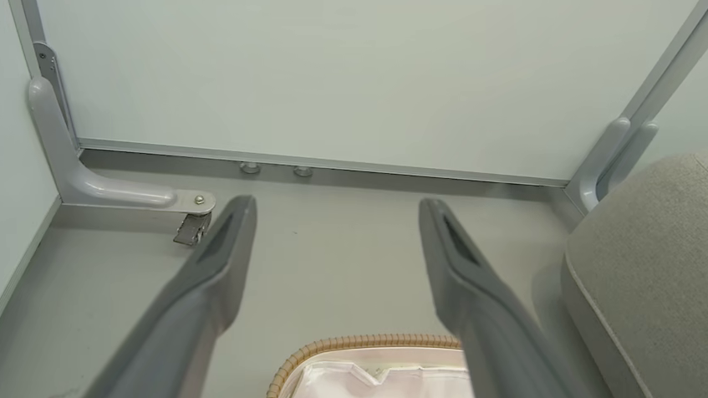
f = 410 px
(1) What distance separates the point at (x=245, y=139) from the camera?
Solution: 67.2 centimetres
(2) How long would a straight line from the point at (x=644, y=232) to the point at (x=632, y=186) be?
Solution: 6.9 centimetres
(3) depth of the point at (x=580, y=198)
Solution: 83.8 centimetres
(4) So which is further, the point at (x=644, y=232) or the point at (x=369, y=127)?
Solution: The point at (x=369, y=127)
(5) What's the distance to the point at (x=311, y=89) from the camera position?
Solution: 62.9 centimetres
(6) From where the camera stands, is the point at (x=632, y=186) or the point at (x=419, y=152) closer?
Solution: The point at (x=632, y=186)
